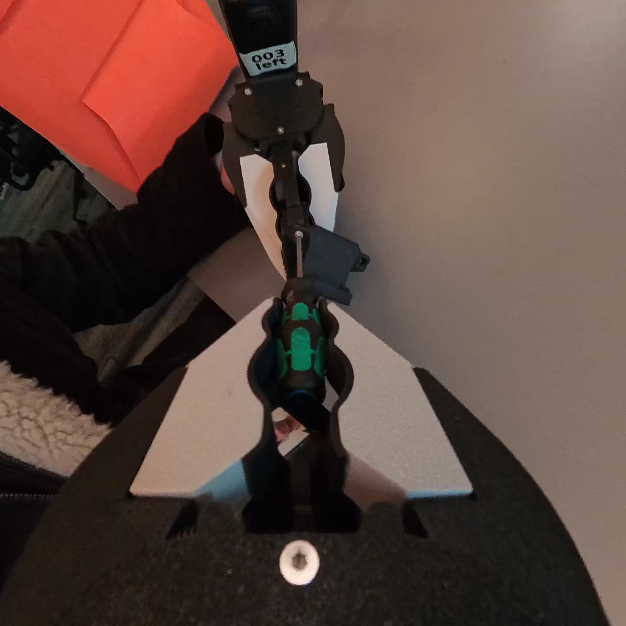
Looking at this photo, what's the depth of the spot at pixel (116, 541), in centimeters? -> 5.2 cm
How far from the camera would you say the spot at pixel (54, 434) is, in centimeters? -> 20.1 cm
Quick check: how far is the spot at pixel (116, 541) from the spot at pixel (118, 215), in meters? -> 0.468 m
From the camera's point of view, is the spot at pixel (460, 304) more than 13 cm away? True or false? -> True
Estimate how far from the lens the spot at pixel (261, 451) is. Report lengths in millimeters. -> 69 mm
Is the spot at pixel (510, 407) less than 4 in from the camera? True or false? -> False
